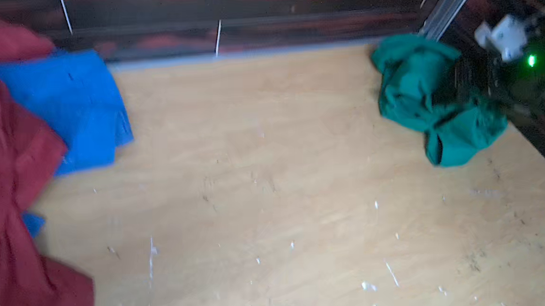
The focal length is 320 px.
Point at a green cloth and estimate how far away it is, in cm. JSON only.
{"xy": [462, 126], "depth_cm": 46.9}
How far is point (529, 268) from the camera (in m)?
0.419
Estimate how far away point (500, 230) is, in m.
0.447
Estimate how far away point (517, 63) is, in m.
0.404
